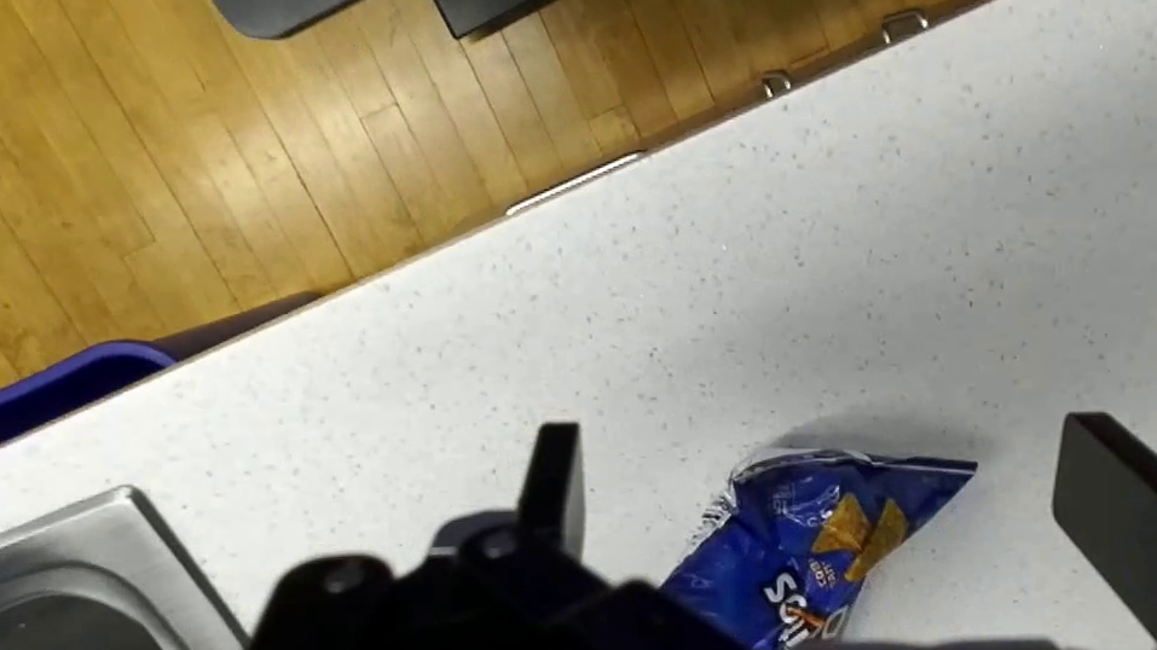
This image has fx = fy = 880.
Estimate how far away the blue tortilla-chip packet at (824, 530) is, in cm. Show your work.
Actual size ≈ 7.4 cm
Opposite edges: (749, 464), (870, 571)
Size in pixels = √((870 - 749)² + (571 - 464)²) = 162 px
Distance from the camera = focal length · actual size / size in pixels = 880 · 7.4 / 162 = 40.2 cm
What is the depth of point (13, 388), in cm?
82.6
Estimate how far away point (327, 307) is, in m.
0.44
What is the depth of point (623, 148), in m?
1.28
